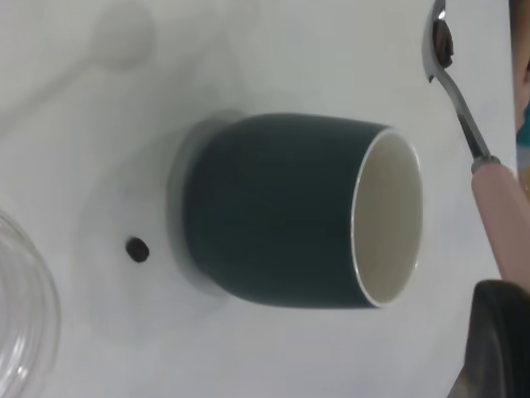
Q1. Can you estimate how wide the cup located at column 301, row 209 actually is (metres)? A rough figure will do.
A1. 0.12m

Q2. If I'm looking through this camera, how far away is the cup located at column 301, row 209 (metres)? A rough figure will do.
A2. 0.27m

